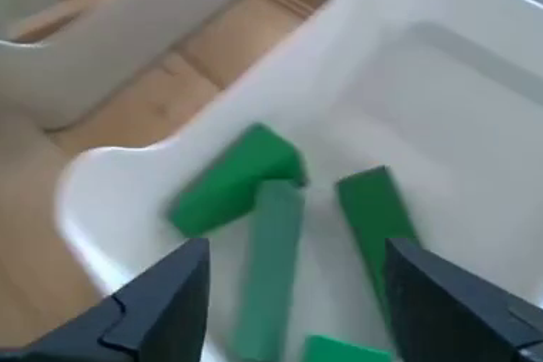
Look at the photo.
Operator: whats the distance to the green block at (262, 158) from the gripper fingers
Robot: Around 0.097 metres
